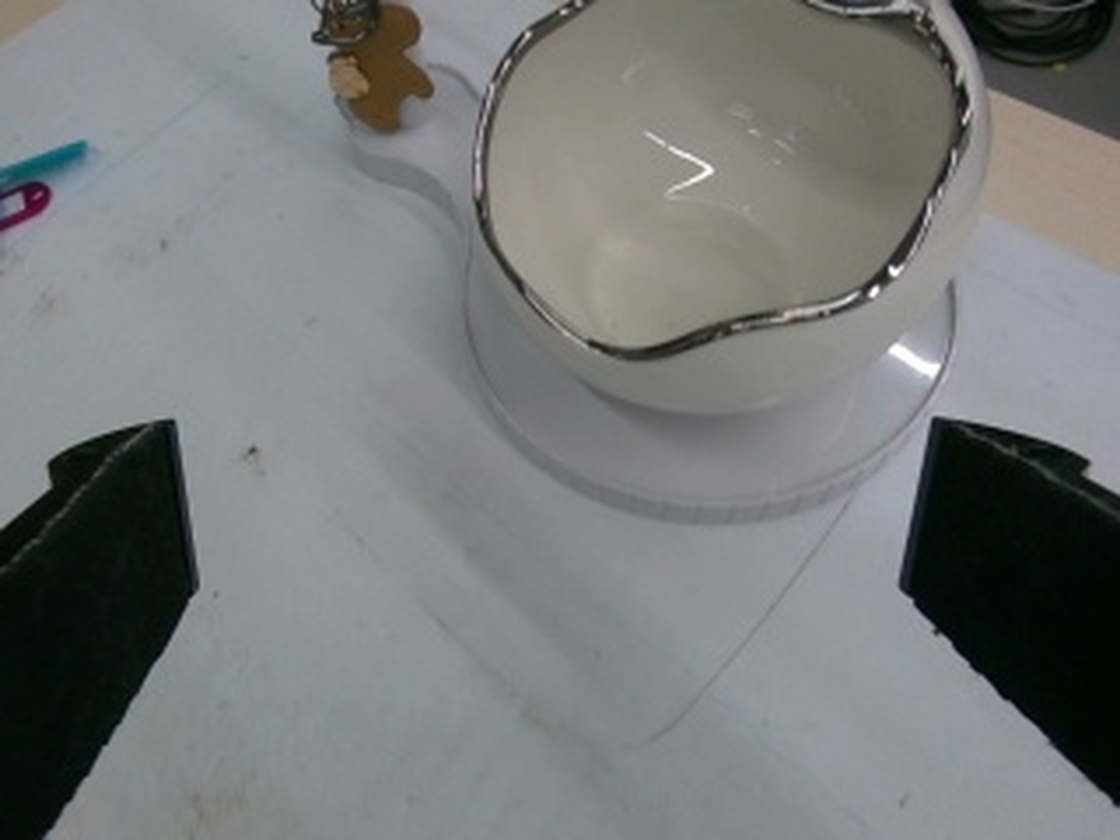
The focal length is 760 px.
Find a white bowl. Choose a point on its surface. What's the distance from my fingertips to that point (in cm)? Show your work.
Where the fingertips would meet: pixel (525, 463), depth ≈ 11.2 cm
White bowl: pixel (736, 145), depth ≈ 25.2 cm
Ahead = object depth - fingertip depth = 25.2 - 11.2 = 14.0 cm
Right of the fingertips ≈ 8.1 cm
Down from the fingertips ≈ -9.8 cm
Total distance = √(ahead² + right² + down²) = √(14.0² + 8.1² + (-9.8)²) = 18.9 cm
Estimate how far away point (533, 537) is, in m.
0.25
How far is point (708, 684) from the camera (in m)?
0.22
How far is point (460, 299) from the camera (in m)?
0.29
